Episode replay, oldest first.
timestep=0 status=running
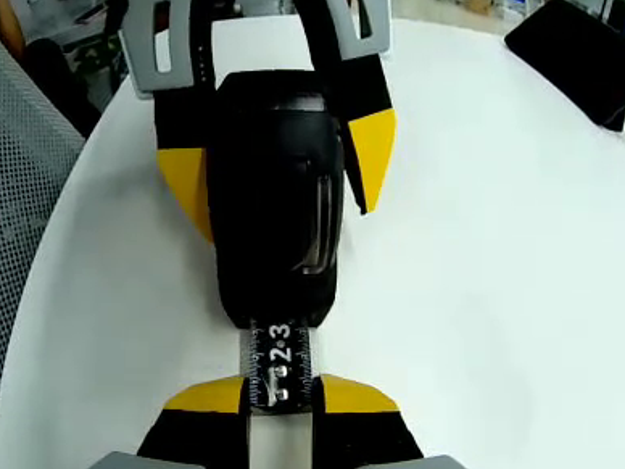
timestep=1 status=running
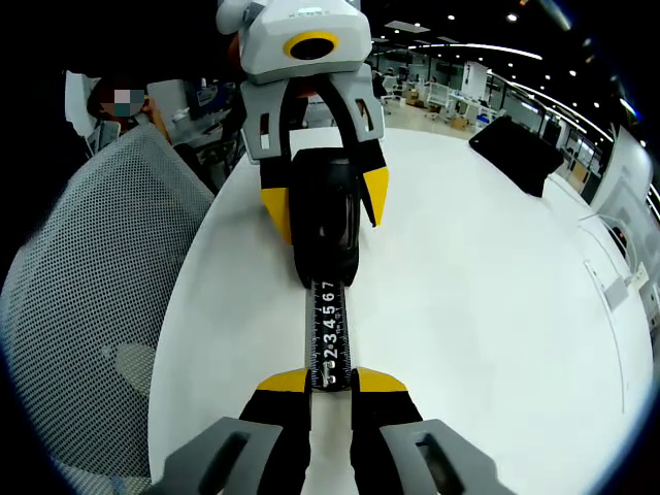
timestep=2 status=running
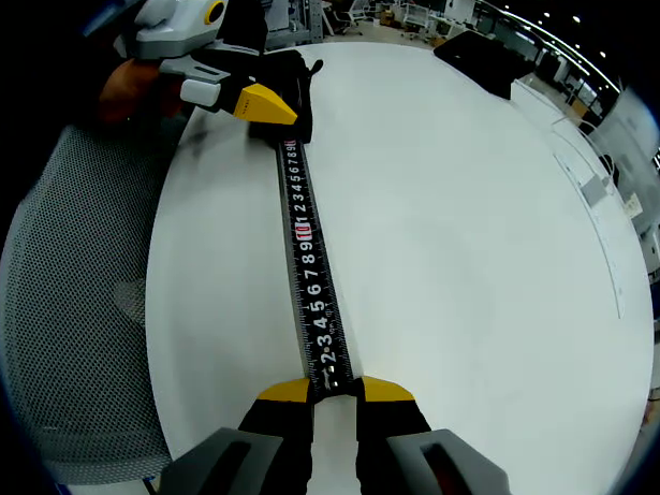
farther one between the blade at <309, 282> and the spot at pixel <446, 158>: The spot at pixel <446, 158>
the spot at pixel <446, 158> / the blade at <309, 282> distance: 0.176 m
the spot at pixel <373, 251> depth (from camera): 0.150 m
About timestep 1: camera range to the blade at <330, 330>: 0.130 m
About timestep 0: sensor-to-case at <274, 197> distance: 0.102 m
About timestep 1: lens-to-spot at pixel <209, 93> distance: 1.659 m
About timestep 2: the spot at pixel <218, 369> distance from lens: 0.118 m
